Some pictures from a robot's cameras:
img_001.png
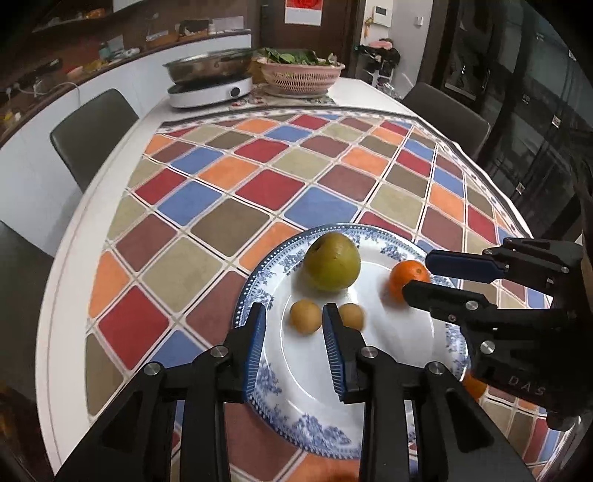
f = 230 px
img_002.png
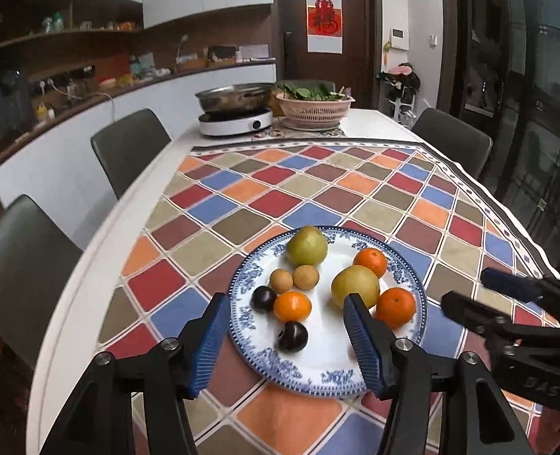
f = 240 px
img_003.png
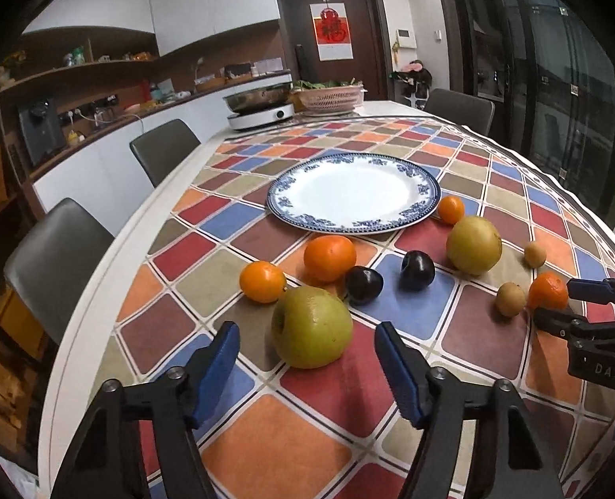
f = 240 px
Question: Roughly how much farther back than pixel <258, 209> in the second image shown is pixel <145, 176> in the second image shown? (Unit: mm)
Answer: Pixel <145, 176> in the second image shown is farther by 152mm.

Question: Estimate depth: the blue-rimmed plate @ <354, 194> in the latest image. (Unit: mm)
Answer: Estimated at 298mm.

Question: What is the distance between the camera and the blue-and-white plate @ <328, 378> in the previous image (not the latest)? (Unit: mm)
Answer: Depth: 179mm.

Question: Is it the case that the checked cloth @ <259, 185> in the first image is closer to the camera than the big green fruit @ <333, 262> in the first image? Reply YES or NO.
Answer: NO

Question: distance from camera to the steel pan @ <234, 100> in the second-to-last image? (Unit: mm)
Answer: The steel pan @ <234, 100> in the second-to-last image sits about 641mm away.

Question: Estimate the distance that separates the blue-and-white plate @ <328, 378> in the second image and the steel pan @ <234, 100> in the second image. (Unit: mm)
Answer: The distance is about 711mm.

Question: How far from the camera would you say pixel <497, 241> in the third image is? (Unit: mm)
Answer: Its depth is about 149mm.

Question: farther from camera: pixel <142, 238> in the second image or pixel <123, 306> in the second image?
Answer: That would be pixel <142, 238> in the second image.

